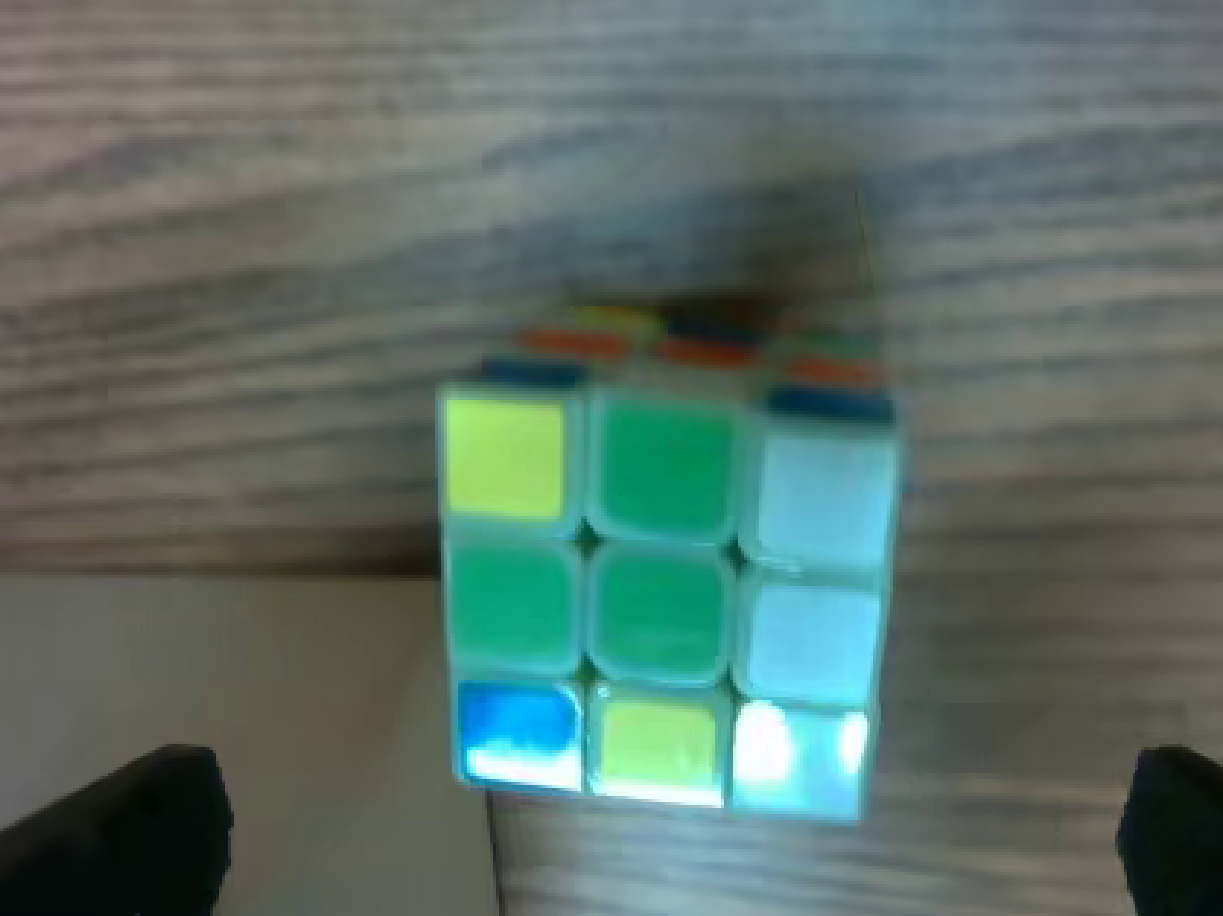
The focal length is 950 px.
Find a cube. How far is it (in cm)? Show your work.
Position in the image: (801, 748)
Edge pixels: (734, 754), (865, 767)
Size in the image = sqrt((865 - 734)^2 + (767 - 754)^2) = 132 px
Physical size: about 1.7 cm
Depth = focal length * physical size / size in the image = 950 * 1.7 / 132 = 12.2 cm
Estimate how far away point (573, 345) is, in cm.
14.0
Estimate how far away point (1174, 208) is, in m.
0.152
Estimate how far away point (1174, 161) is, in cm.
14.9
